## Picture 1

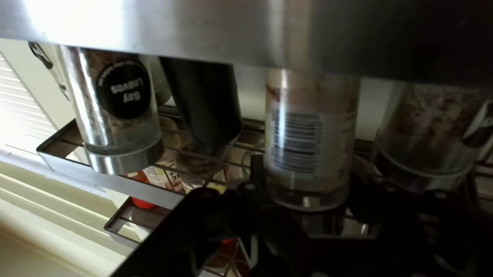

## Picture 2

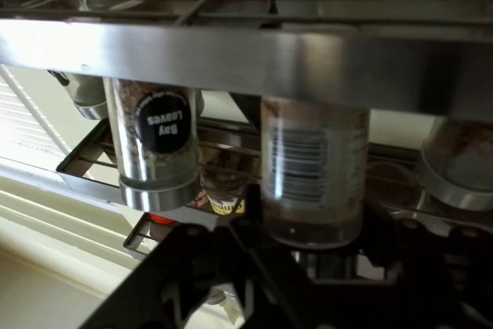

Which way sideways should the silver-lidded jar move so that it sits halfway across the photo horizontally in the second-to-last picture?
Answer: Right
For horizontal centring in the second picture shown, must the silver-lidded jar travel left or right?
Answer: Left
